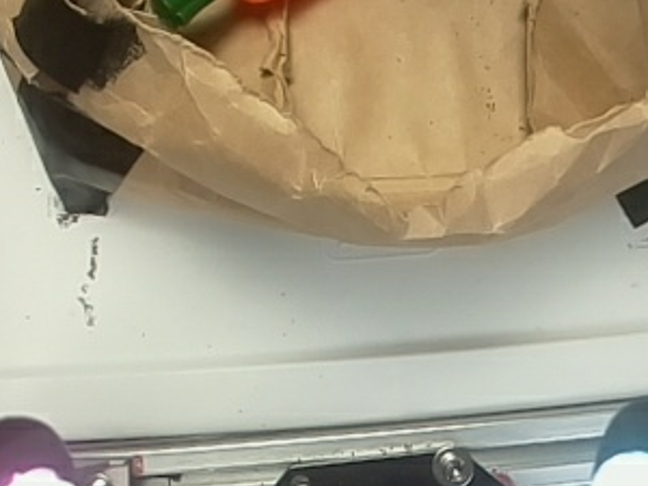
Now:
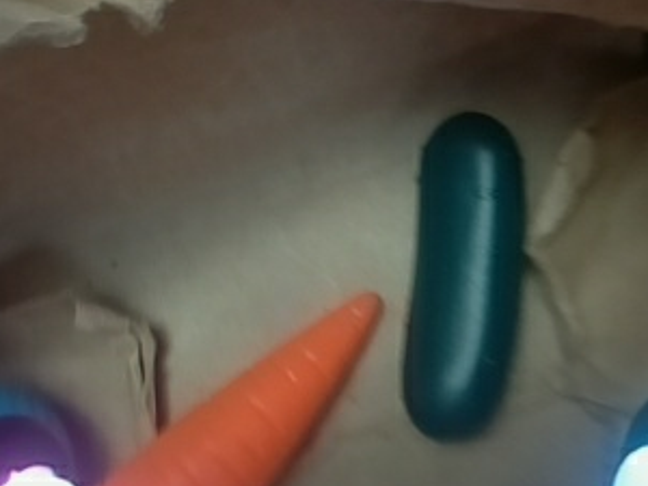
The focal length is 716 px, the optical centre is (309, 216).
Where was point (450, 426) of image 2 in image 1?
out of view
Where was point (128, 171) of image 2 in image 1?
out of view
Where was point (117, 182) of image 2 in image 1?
out of view
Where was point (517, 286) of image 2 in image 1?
out of view
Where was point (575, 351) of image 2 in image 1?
out of view
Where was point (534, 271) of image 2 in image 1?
out of view
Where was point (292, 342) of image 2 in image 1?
out of view
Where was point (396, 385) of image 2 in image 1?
out of view
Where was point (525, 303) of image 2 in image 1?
out of view
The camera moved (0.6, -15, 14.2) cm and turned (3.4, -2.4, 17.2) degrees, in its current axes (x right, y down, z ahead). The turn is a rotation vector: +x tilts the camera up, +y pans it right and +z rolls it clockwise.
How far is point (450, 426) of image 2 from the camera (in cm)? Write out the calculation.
Same point in image 1: out of view, so can't triangulate
Estimated depth ≈ 15.7 cm
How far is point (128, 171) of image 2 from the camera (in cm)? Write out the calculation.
Same point in image 1: out of view, so can't triangulate
Estimated depth ≈ 17.8 cm
